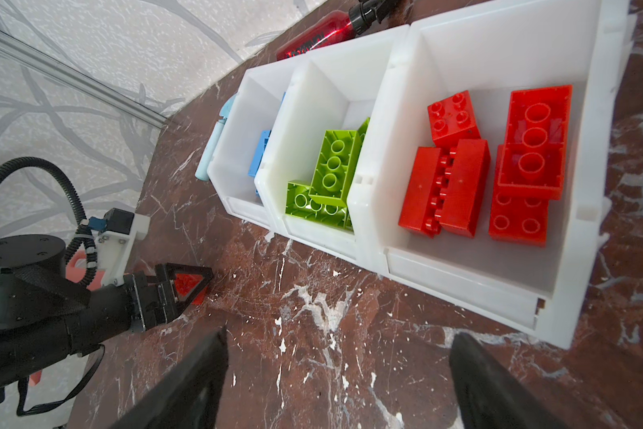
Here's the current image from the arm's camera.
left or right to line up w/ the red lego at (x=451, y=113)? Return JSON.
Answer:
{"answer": "right"}
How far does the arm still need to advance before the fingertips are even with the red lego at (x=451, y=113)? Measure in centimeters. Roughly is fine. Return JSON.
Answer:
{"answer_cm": 15}
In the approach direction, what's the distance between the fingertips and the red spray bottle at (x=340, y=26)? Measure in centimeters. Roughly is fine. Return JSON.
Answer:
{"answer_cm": 34}
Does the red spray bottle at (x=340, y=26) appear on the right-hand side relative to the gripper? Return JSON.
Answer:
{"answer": true}
